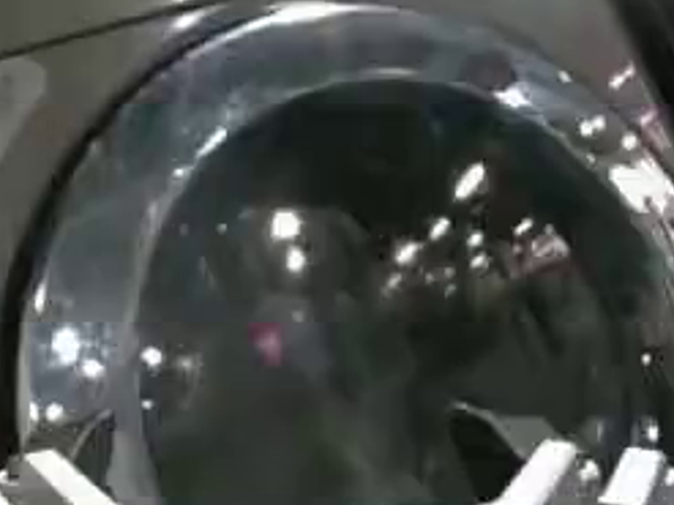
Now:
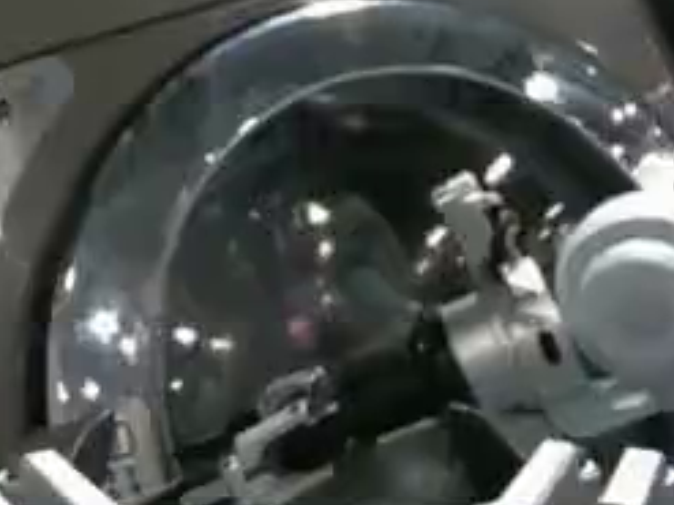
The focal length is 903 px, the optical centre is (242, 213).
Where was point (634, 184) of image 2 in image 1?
[612, 194]
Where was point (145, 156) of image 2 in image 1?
[121, 161]
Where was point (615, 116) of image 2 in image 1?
[593, 126]
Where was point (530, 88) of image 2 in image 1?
[509, 97]
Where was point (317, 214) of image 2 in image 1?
[291, 223]
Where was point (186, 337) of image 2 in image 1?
[153, 357]
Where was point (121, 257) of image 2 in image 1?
[94, 267]
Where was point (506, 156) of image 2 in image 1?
[481, 166]
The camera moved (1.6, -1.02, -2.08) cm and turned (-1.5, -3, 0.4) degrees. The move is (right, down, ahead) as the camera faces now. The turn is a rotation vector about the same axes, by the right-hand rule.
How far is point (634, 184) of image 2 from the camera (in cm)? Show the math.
Match in image 1: (612, 194)
Lens distortion: small
Corrected for the turn = (612, 194) rotated by (1.5, 3, -0.4) degrees = (669, 167)
Disparity in x = 669 − 634 = 35 px
Pixels from centre = 669 − 242 = 427 px
Depth = (focal length × move right − pixels from centre × move ahead) / disparity = (903 × 1.6 − 427 × (-2.08)) / 35 = (1444.8 − (-888.16)) / 35 = 2332.96 / 35 = 66.7 cm
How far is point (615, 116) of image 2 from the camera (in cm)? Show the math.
Match in image 1: (593, 126)
Lens distortion: small
Corrected for the turn = (593, 126) rotated by (1.5, 3, -0.4) degrees = (649, 97)
Disparity in x = 649 − 615 = 34 px
Pixels from centre = 649 − 242 = 407 px
Depth = (focal length × move right − pixels from centre × move ahead) / disparity = (903 × 1.6 − 407 × (-2.08)) / 34 = (1444.8 − (-846.56)) / 34 = 2291.36 / 34 = 67.4 cm
